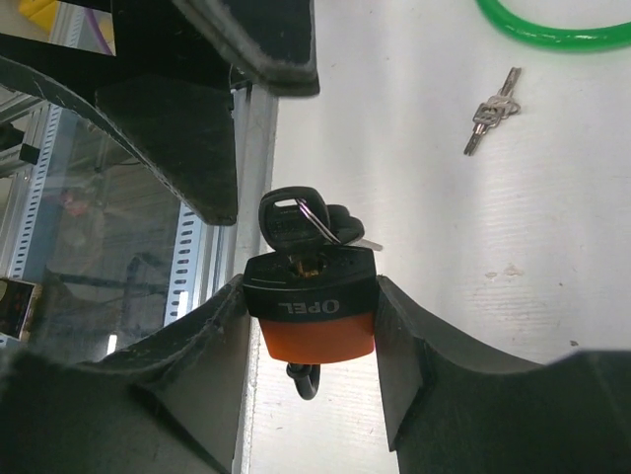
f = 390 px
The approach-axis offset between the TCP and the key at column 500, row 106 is 17 centimetres.
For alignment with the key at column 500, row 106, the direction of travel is right.
